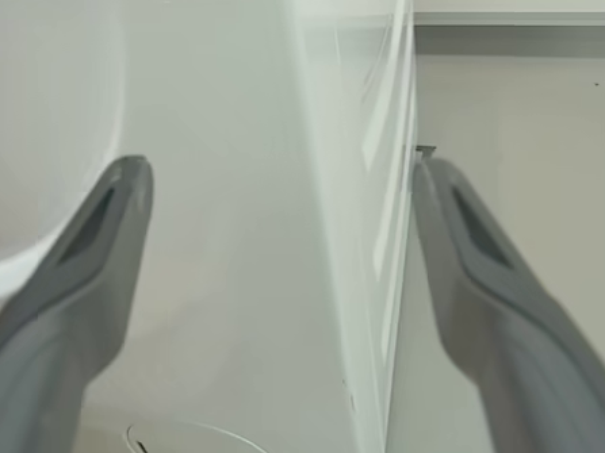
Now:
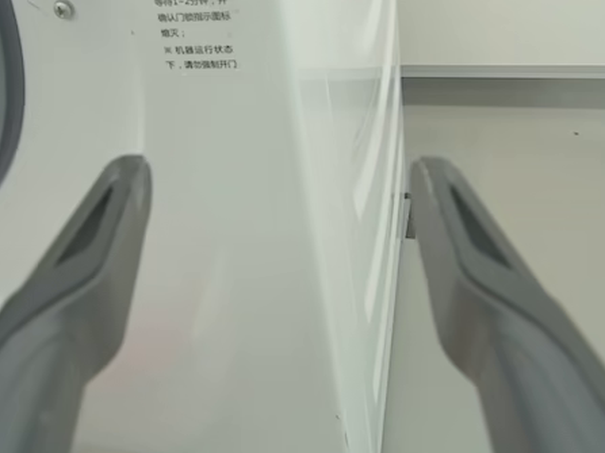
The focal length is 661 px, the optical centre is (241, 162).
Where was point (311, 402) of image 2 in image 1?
[315, 365]
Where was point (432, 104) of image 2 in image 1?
[445, 54]
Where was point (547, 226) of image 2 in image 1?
[565, 180]
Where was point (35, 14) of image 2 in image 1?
out of view
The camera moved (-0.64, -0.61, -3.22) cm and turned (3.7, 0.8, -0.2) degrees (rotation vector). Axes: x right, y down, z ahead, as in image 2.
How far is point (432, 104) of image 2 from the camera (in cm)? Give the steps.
Same point in image 1: (445, 54)
Lens distortion: small
Without the rotation = (445, 54) rotated by (-3.7, -0.8, 0.2) degrees = (434, 98)
Disparity in y = 98 - 104 = -6 px, too small to triangulate
Depth ≈ 105.2 cm
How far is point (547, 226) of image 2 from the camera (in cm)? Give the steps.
Same point in image 1: (565, 180)
Lens distortion: small
Without the rotation = (565, 180) rotated by (-3.7, -0.8, 0.2) degrees = (555, 224)
Disparity in x = 555 - 547 = 8 px, too small to triangulate
Depth ≈ 78.4 cm
